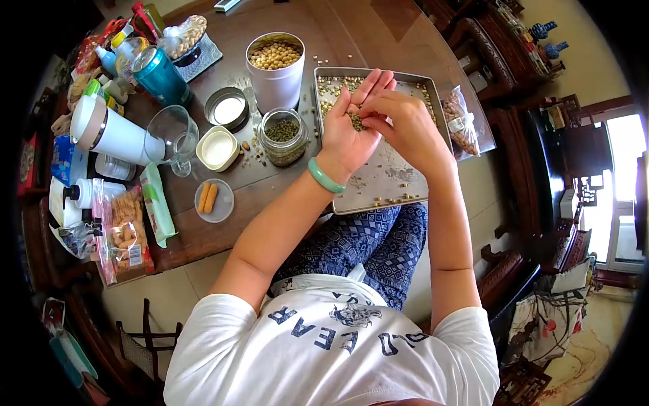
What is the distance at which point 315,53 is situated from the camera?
1.221 feet

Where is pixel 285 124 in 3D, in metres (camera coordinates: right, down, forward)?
(-0.081, -0.132, 0.326)

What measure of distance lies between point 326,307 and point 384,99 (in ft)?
0.957

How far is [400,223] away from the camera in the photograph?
55.1 cm

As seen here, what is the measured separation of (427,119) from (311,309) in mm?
286

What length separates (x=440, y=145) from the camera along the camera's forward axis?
227 mm

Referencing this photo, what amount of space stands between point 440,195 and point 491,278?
1.027 metres

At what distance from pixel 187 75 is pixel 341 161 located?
1.309 ft

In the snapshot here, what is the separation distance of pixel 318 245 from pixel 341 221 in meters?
0.083

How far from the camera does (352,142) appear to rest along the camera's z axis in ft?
0.921

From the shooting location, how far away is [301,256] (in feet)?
1.673

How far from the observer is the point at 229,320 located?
0.179 meters

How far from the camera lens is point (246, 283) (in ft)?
0.866

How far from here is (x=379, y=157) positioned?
392 mm

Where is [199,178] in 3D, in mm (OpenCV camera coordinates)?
(-265, -48, 346)

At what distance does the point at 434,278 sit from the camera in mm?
338

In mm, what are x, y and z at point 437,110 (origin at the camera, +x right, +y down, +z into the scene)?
(243, -218, 408)

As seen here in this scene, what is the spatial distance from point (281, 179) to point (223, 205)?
115 millimetres
